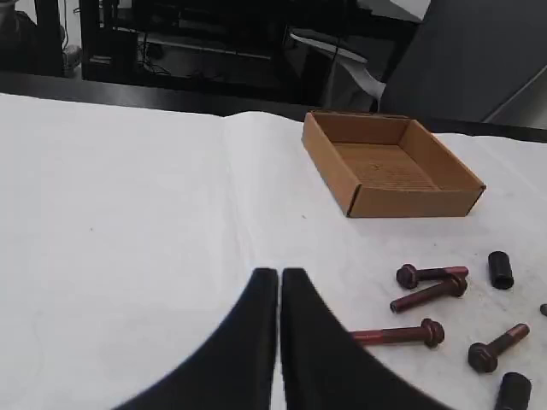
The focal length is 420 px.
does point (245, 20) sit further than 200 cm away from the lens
No.
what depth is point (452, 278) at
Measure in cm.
35.0 cm.
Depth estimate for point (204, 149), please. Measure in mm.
461 mm.
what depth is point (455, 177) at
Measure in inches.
18.6 in.
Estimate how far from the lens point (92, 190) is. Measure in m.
0.367 m.
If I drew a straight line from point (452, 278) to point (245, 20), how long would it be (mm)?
1096 mm.
